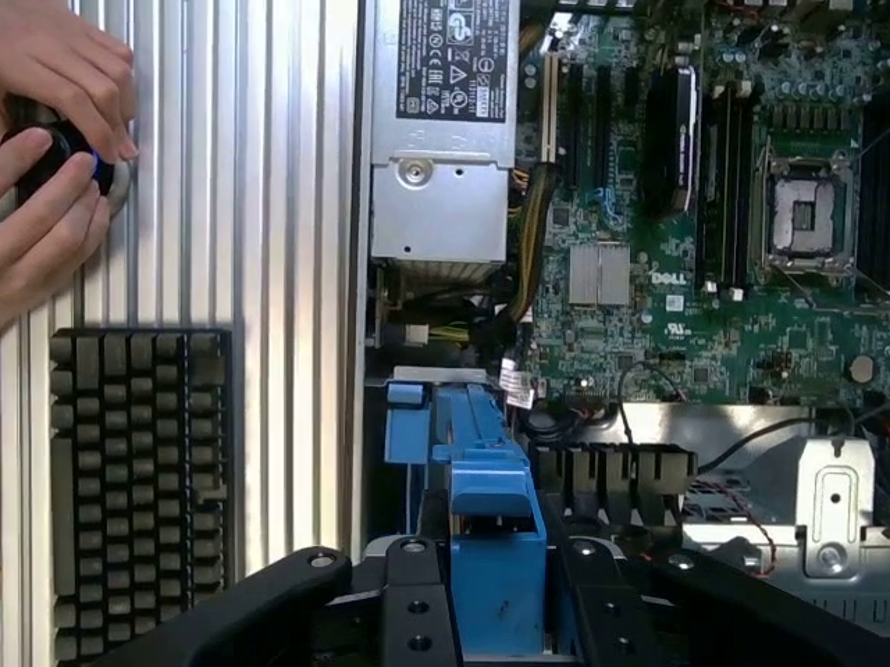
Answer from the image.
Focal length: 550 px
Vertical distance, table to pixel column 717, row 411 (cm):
1.6
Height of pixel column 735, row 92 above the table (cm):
4.4
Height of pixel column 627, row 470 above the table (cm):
10.1
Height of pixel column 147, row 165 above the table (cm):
0.0
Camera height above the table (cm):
42.9
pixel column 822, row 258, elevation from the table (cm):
3.1
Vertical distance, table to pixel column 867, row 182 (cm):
3.1
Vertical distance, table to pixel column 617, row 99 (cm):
2.7
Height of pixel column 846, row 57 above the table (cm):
2.9
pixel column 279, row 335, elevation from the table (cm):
0.0
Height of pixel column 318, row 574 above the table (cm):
33.1
